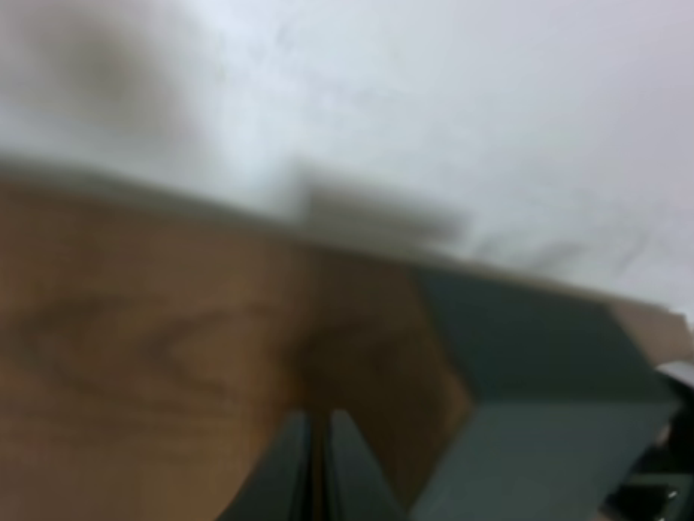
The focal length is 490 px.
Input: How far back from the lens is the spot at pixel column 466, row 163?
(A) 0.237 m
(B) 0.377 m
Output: B
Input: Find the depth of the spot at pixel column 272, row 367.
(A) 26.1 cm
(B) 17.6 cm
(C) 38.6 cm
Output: C
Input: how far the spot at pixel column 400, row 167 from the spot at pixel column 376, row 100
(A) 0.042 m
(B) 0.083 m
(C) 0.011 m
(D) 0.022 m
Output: B
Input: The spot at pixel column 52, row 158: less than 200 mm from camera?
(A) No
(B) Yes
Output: A
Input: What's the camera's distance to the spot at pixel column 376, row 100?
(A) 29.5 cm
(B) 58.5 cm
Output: A
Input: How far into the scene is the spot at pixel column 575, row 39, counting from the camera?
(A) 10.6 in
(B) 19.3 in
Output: A
